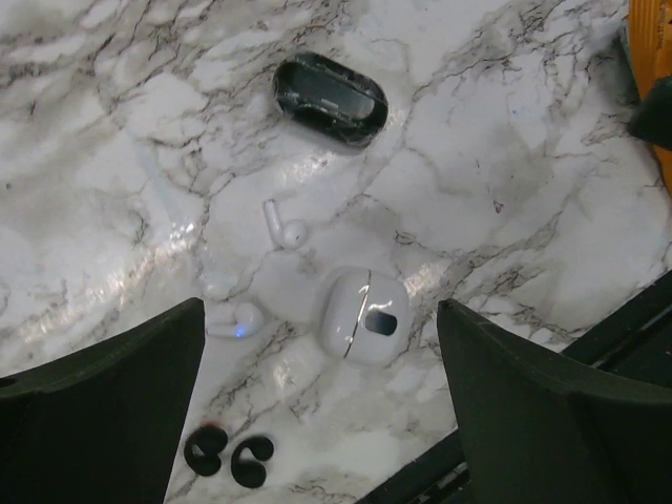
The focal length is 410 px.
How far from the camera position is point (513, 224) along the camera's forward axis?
0.271 meters

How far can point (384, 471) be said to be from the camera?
254 millimetres

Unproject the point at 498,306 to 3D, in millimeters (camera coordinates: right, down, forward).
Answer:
(105, 32, 269)

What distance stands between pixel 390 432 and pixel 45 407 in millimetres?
220

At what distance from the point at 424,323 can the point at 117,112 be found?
8.51 inches

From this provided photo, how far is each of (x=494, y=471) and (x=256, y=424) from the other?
0.561 ft

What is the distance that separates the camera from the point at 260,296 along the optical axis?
0.239 metres

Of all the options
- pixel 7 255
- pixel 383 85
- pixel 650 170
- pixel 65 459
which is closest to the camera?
pixel 65 459

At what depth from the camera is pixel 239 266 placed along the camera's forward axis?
0.776ft

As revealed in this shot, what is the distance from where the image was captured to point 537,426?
0.251 ft

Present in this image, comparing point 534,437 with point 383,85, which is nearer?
point 534,437

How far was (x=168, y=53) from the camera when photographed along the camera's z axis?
22.9 cm

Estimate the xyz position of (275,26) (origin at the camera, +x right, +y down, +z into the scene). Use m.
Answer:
(-0.037, -0.136, 0.241)

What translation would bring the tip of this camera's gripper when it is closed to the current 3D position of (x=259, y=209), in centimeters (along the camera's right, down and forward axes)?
(-3.9, -4.6, 9.0)

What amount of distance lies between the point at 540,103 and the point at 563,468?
268 mm

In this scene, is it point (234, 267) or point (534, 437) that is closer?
point (534, 437)

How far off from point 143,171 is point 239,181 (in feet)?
0.172

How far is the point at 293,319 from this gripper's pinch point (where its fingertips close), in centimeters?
9.7

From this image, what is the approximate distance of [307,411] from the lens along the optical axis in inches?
9.60

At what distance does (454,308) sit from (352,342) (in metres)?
0.104

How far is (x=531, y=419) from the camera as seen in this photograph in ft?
0.257

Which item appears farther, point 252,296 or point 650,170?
point 650,170

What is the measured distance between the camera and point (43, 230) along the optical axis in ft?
0.709

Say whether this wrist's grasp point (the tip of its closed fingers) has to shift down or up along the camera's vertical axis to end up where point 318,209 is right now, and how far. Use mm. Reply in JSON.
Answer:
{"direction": "up", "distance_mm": 47}

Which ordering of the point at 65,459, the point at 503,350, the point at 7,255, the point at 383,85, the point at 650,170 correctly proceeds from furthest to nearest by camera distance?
the point at 650,170 > the point at 383,85 > the point at 7,255 > the point at 503,350 > the point at 65,459

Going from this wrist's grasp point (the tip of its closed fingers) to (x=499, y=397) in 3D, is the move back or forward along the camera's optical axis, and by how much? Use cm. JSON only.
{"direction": "back", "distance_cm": 5.6}

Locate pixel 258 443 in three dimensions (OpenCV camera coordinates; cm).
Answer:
(-4.6, 10.7, 23.4)
